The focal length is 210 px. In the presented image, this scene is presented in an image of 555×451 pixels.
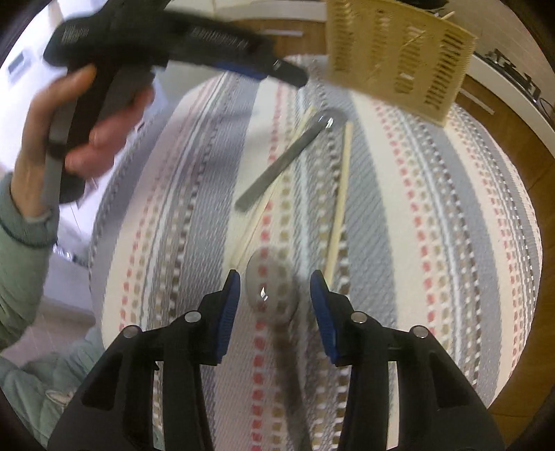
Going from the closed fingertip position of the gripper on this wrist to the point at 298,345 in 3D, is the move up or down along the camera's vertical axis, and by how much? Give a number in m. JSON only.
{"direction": "down", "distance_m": 0.040}

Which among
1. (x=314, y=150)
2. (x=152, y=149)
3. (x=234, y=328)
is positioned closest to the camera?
(x=234, y=328)

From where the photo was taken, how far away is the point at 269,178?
0.18 metres

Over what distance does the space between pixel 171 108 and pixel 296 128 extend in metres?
0.21

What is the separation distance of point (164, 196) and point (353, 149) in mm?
187

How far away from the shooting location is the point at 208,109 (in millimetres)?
245

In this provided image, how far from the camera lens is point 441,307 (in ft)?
0.38

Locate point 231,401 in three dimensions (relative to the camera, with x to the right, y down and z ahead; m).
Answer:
(-0.031, 0.119, 0.106)

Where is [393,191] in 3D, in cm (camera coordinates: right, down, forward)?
(10.0, -2.9, 16.1)

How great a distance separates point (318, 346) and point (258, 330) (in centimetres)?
4.0

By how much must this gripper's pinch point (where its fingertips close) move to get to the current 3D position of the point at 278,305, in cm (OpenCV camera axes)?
(0.0, 1.6, 0.5)

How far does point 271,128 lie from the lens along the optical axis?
0.688 feet

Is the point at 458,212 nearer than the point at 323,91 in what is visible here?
Yes

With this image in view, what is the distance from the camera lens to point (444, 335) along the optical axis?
0.11 m

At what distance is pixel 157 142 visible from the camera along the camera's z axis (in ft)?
0.75

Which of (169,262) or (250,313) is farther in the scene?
(169,262)

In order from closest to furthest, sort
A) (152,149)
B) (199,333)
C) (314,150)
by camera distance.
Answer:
(199,333) < (314,150) < (152,149)

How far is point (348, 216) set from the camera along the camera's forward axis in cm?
15.6

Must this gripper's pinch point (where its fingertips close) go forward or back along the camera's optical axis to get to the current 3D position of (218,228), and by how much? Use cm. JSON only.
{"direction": "forward", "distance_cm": 3.5}

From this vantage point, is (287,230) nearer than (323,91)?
Yes

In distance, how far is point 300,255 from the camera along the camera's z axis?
14.8 cm

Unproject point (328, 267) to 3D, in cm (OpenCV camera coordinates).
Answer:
(3.6, 2.9, 14.1)

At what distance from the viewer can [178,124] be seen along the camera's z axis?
240 millimetres

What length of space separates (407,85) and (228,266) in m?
0.28

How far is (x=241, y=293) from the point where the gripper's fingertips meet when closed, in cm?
2.9

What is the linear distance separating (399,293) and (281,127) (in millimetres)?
190

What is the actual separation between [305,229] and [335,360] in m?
0.10
